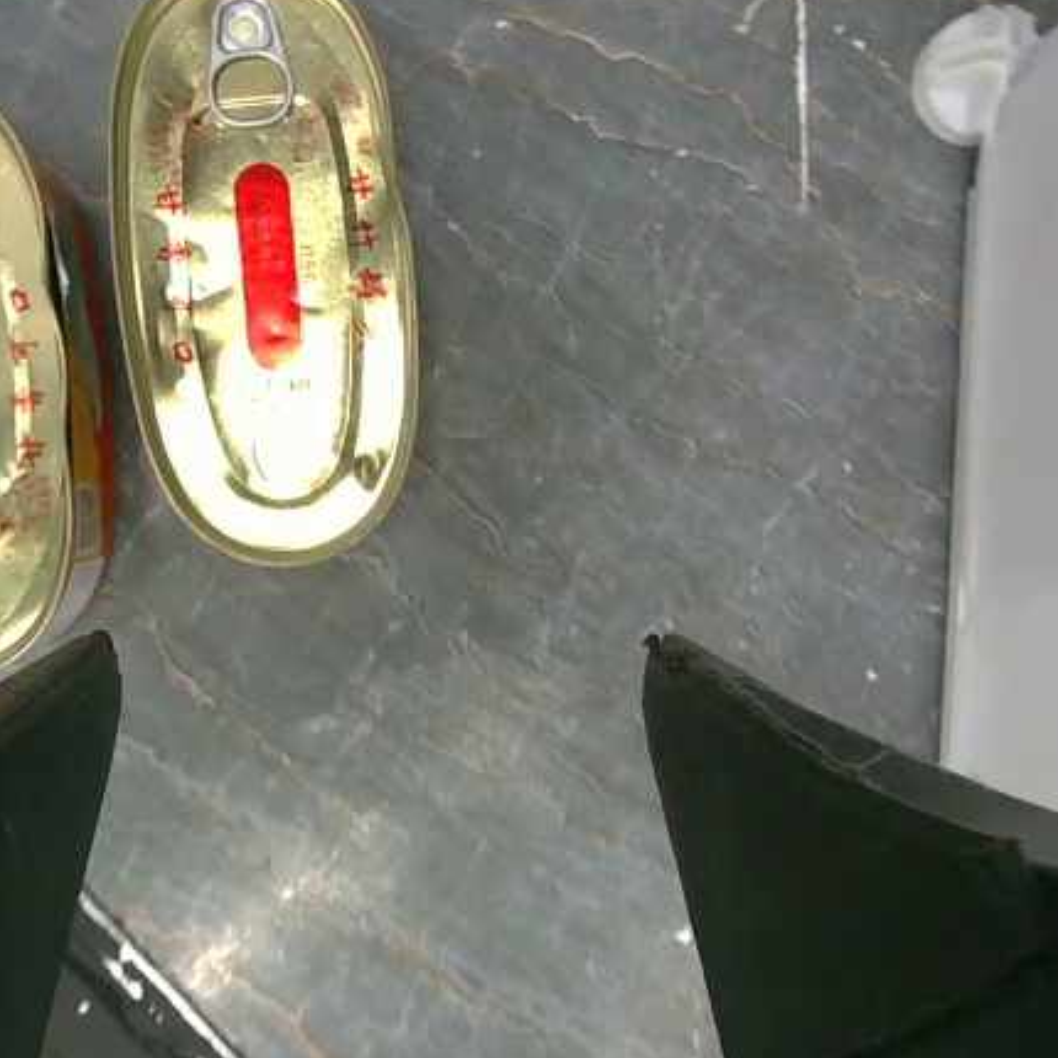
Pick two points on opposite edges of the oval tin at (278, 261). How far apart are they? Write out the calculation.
Actual span ≈ 7.2 cm
Endpoints: (116, 278), (410, 248)
Span in the image = √((410 - 116)² + (278 - 248)²) = 296 px
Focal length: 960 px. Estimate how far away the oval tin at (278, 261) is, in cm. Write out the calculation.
Distance from the camera = focal length × actual span / span in the image = 960 × 7.2 / 296 = 23.4 cm
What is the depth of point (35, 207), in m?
0.232
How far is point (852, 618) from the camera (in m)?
0.285
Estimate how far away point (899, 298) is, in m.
0.280
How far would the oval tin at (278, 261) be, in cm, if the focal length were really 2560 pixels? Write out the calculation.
Distance from the camera = focal length × actual span / span in the image = 2560 × 7.2 / 296 = 62.3 cm
